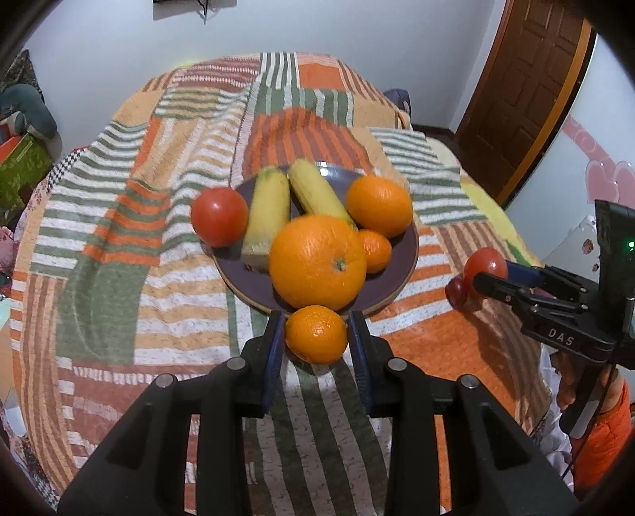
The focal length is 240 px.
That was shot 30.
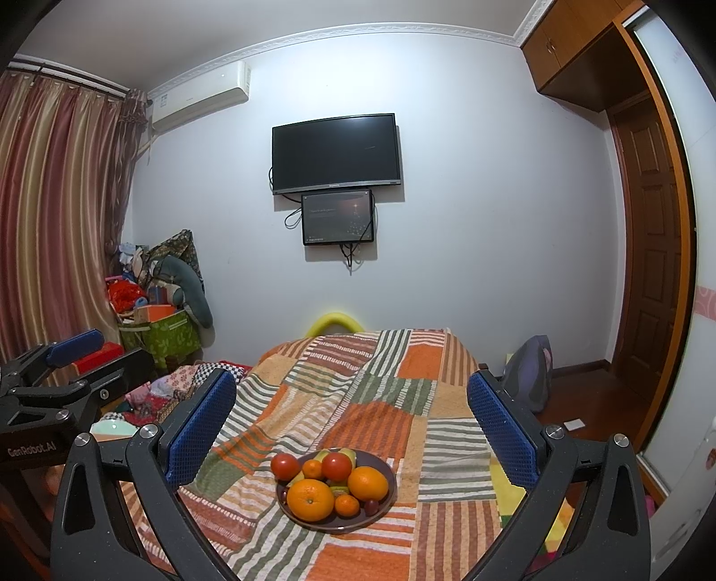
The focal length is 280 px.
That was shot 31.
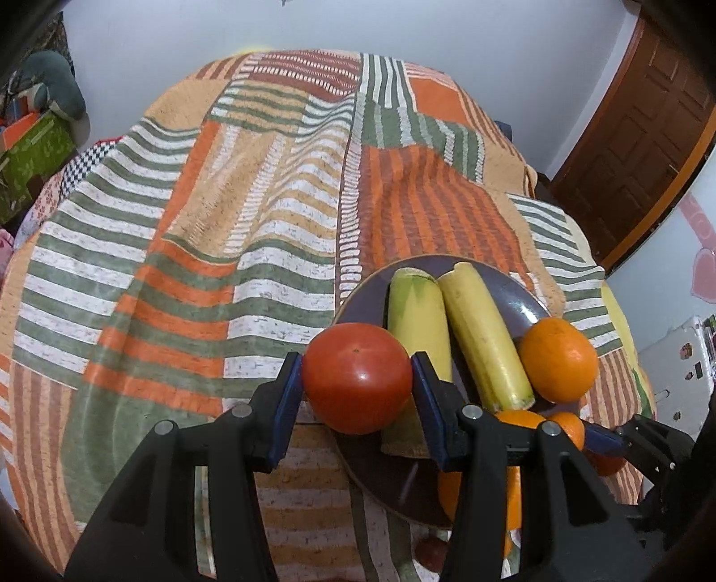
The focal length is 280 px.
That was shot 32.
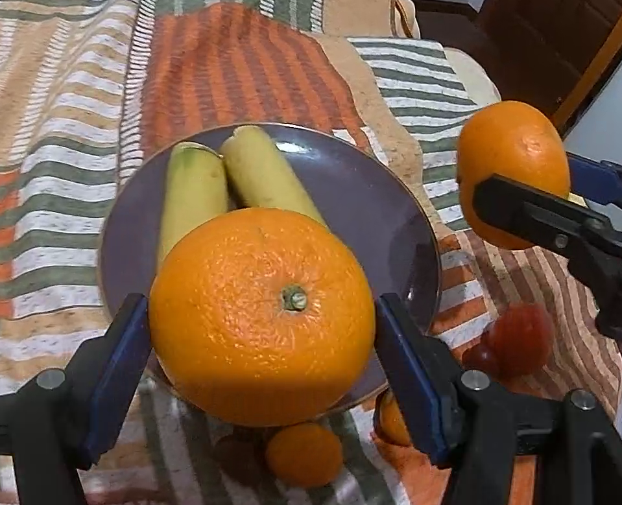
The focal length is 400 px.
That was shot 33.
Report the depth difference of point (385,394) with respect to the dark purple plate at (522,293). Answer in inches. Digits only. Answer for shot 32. -4.0
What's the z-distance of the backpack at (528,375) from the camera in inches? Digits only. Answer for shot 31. 49.7
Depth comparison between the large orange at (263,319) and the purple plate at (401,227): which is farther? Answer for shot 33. purple plate
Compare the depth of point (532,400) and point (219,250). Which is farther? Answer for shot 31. point (219,250)
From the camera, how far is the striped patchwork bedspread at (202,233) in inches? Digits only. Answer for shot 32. 7.2
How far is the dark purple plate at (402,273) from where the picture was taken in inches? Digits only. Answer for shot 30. 7.7
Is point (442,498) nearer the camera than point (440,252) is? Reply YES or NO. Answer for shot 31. YES
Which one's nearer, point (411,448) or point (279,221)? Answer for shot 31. point (411,448)
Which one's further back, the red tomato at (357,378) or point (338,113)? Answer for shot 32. point (338,113)
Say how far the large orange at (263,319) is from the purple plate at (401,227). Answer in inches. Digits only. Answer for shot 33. 6.6
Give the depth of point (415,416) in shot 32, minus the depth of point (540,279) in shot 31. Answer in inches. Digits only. -51.1
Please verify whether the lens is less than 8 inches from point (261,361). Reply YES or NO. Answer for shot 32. YES
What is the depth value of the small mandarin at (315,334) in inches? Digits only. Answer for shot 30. 4.5
